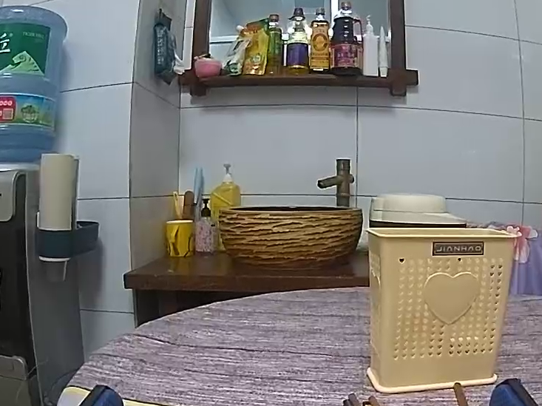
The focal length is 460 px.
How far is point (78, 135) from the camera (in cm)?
106.0
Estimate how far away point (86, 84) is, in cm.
104.0
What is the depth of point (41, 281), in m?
0.92
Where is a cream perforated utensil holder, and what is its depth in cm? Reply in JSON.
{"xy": [438, 282], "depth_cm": 40.8}
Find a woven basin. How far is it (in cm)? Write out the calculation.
Pixel: (258, 236)
Endpoints: (290, 207), (290, 268)
Span in pixels = 268 - 207 = 61 px
True span ≈ 14.5 cm
Distance from the camera = focal length × true span / span in pixels = 460 × 14.5 / 61 = 109.3 cm
